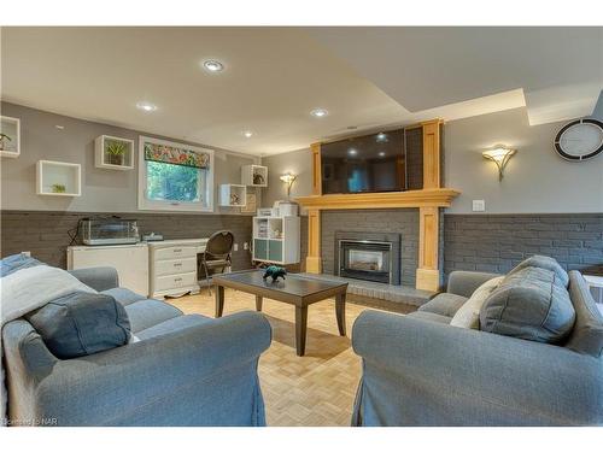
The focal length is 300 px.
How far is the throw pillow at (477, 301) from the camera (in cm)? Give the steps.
Opposite edges: (495, 276), (468, 329)
Physical size ≈ 26.6 cm
Apparent size = √((495 − 468)² + (329 − 276)²) = 59 px
Depth = focal length × physical size / apparent size = 300 × 26.6 / 59 = 135.3 cm
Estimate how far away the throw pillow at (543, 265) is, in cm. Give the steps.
Opposite edges: (510, 270), (568, 284)
Physical size ≈ 33.5 cm
Apparent size = √((568 − 510)² + (284 − 270)²) = 60 px
Depth = focal length × physical size / apparent size = 300 × 33.5 / 60 = 167.5 cm
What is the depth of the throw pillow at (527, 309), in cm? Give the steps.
Opposite edges: (479, 315), (575, 315)
Physical size ≈ 33.7 cm
Apparent size = 575 − 479 = 96 px
Depth = focal length × physical size / apparent size = 300 × 33.7 / 96 = 105.3 cm
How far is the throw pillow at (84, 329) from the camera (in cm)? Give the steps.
Opposite edges: (40, 337), (126, 310)
Physical size ≈ 27.8 cm
Apparent size = √((126 − 40)² + (337 − 310)²) = 90 px
Depth = focal length × physical size / apparent size = 300 × 27.8 / 90 = 92.7 cm
